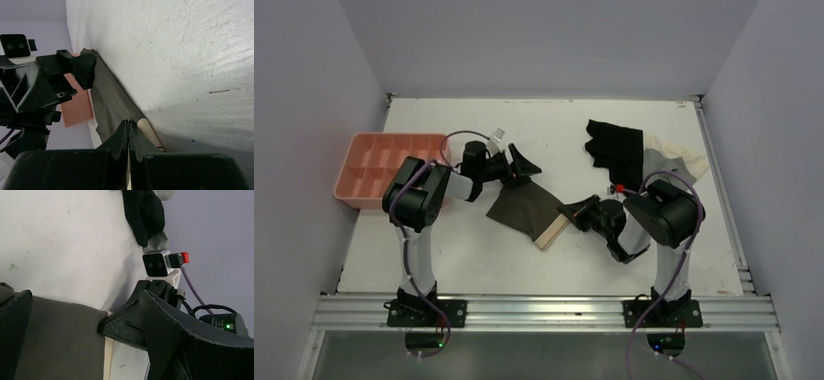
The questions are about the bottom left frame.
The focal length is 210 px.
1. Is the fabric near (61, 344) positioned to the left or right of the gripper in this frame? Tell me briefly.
The fabric near (61, 344)? left.
